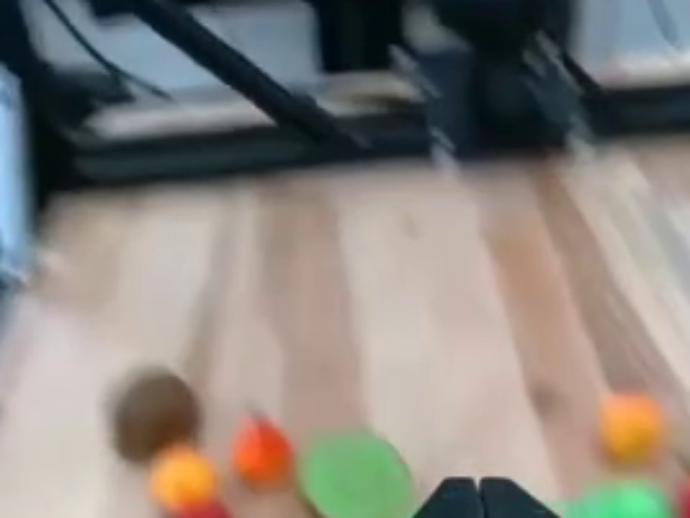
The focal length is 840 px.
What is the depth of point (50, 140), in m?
0.639
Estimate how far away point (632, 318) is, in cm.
50.0
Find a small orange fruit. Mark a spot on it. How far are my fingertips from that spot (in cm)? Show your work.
Where the fingertips would meet: at (480, 512), depth ~ 10.9 cm
Small orange fruit: at (184, 483), depth ~ 39.0 cm
Forward = object depth - fingertip depth = 39.0 - 10.9 = 28.1 cm
Right of the fingertips ~ -11.1 cm
Down from the fingertips ~ 3.4 cm
Straight-line distance = sqrt(forward**2 + right**2 + down**2) = sqrt(28.1**2 + (-11.1)**2 + 3.4**2) = 30.4 cm
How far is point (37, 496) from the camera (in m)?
0.422
